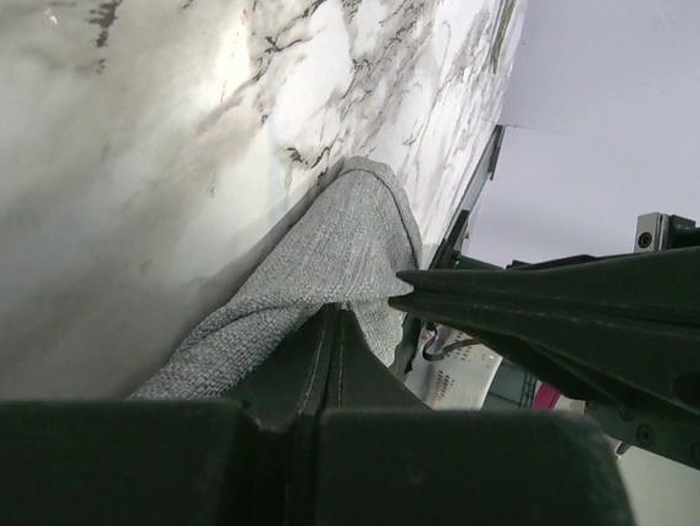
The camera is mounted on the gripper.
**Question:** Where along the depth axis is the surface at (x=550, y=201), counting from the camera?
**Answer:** 0.750 metres.

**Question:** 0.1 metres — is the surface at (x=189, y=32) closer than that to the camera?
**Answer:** Yes.

